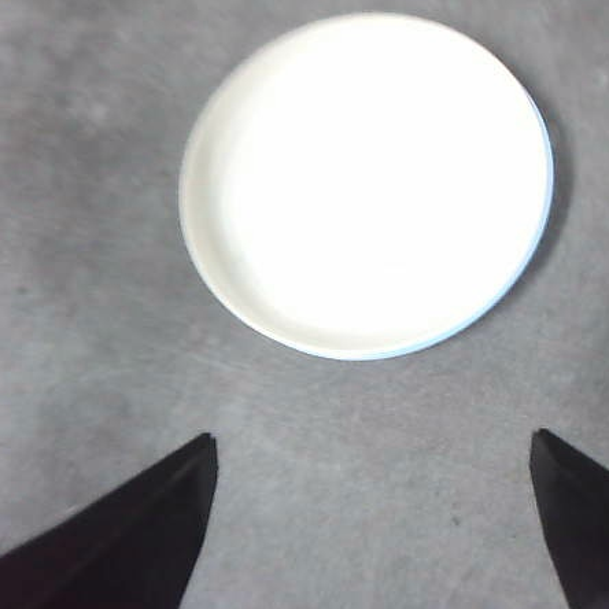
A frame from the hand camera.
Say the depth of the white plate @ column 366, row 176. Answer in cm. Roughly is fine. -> 37cm.
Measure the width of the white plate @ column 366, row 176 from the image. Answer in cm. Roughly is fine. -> 20cm.
